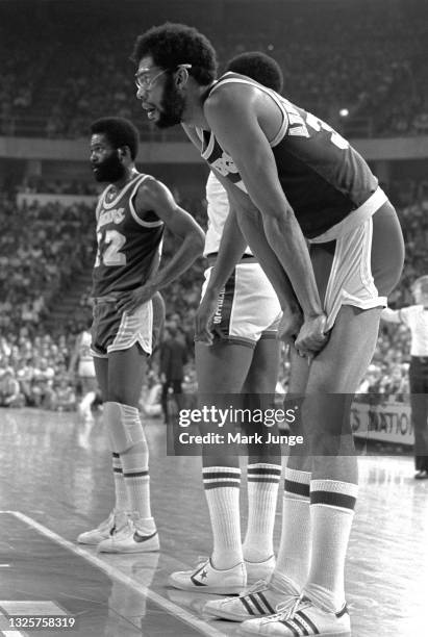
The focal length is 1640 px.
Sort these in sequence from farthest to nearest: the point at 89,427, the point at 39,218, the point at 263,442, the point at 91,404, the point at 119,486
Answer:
the point at 39,218, the point at 91,404, the point at 89,427, the point at 119,486, the point at 263,442

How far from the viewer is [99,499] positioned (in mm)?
11208

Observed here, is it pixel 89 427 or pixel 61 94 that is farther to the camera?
pixel 61 94

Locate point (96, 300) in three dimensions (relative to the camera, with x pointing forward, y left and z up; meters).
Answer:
(8.93, 0.64, 0.10)

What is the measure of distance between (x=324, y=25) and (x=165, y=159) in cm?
875

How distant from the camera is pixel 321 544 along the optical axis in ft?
17.3

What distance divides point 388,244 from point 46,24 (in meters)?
57.5

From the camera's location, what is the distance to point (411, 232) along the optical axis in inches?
1886

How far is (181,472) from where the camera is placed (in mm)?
14617

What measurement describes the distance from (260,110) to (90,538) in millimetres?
3500

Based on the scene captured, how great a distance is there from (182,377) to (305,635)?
24.1 metres

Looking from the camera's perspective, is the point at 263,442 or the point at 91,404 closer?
the point at 263,442

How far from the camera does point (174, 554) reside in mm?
7933

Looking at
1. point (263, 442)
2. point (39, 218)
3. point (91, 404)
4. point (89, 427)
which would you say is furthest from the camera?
point (39, 218)

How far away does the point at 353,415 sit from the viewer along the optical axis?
20.9 m

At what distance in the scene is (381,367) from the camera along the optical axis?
26125 millimetres

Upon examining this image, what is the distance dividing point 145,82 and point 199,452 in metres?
12.3

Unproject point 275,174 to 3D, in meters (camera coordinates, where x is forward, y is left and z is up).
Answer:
(5.31, -0.20, 0.47)

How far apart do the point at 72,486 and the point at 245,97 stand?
728cm

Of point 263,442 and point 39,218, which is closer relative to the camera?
point 263,442

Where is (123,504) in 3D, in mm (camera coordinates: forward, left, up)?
(8685, 480, -985)

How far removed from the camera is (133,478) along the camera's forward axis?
837 cm

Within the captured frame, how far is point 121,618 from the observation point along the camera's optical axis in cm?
552
